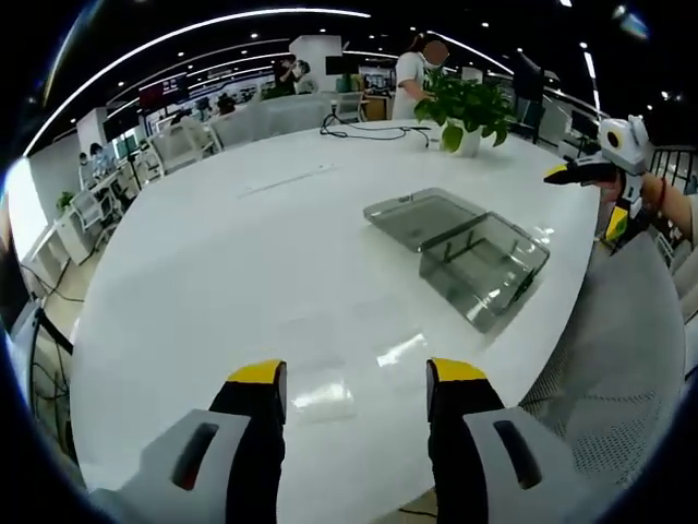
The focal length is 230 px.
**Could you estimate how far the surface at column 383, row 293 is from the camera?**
Estimated at 10.0 inches.

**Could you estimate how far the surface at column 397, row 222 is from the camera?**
Estimated at 12.2 inches.

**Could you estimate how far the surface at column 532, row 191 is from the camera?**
Estimated at 19.4 inches.

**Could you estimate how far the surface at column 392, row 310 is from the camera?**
Estimated at 9.3 inches.

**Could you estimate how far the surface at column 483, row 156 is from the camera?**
Estimated at 27.2 inches.

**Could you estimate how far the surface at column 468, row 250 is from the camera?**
Estimated at 11.9 inches.

